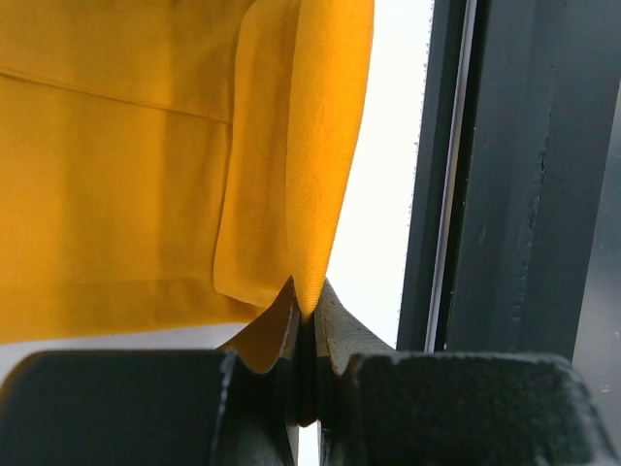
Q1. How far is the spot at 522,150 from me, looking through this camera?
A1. 10.0 inches

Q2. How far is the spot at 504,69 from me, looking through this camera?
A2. 9.4 inches

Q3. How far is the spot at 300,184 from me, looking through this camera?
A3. 4.3 inches

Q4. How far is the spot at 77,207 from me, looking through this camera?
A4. 6.1 inches

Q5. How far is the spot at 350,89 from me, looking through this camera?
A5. 4.2 inches

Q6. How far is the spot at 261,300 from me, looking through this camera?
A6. 6.5 inches

